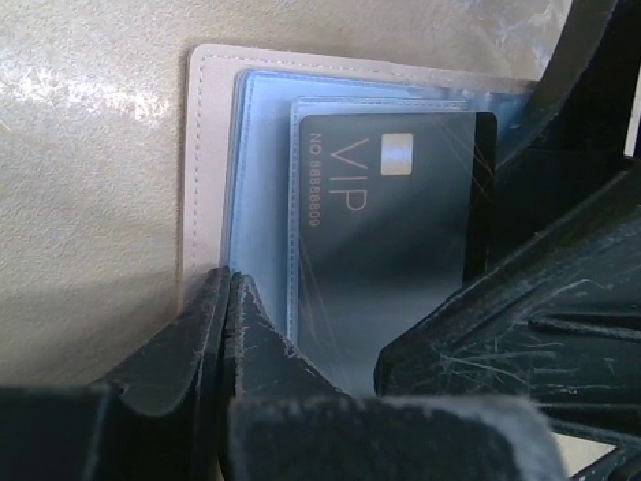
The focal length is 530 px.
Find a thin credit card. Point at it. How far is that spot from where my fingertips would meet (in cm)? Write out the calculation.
Where the fingertips would meet: at (229, 283), depth ≈ 14.8 cm
Thin credit card: at (394, 185), depth ≈ 14.1 cm
Ahead = object depth - fingertip depth = 14.1 - 14.8 = -0.7 cm
Right of the fingertips ≈ 4.4 cm
Down from the fingertips ≈ -2.7 cm
Total distance = √(ahead² + right² + down²) = √((-0.7)² + 4.4² + (-2.7)²) = 5.2 cm
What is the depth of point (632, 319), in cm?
10.6
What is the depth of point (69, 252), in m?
0.127
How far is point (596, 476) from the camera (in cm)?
36.1
